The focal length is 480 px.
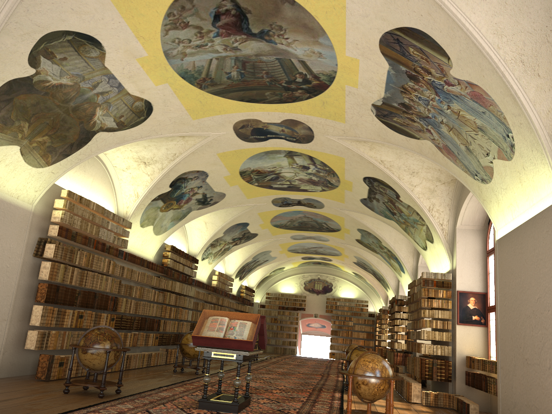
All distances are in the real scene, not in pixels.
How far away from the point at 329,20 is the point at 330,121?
427 cm

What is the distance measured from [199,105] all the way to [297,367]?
617 inches

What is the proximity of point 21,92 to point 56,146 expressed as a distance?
80.3 inches

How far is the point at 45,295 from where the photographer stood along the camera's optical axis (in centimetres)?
1193

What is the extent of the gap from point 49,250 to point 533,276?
35.9 ft

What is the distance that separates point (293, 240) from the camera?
30.3 m

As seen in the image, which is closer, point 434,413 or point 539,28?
point 539,28

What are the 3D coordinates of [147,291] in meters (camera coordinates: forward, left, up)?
(17.87, 4.81, -2.82)

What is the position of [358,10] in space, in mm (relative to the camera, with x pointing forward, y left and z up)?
(8233, -1425, 3549)

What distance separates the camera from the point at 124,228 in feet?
53.0

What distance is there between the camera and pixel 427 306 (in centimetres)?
1439

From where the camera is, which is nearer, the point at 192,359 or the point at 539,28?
the point at 539,28

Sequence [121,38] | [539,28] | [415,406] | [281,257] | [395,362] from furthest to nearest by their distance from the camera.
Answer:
[281,257] → [395,362] → [415,406] → [121,38] → [539,28]

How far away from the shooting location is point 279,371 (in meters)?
20.8

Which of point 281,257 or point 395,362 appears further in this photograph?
point 281,257

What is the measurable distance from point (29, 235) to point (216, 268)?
58.5 ft

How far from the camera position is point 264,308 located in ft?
130

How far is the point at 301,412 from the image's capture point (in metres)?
10.2

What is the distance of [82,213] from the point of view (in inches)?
524

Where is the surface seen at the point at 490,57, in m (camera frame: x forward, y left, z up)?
(7.29, -3.27, 2.43)

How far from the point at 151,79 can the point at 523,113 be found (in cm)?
790

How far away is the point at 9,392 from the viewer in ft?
31.2

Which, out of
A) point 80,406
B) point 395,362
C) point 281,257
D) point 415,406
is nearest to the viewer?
point 80,406
